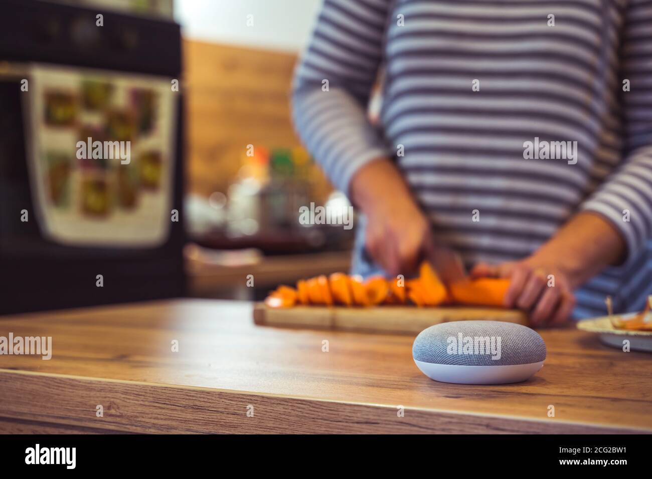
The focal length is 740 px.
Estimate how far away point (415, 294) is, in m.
0.949
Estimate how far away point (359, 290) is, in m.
0.961
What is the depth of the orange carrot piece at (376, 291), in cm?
96.1
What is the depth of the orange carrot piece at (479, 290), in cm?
93.8
